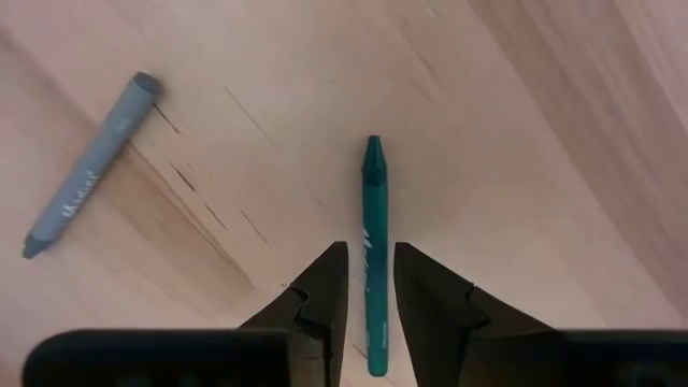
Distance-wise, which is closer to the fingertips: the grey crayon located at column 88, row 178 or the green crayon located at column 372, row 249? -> The green crayon.
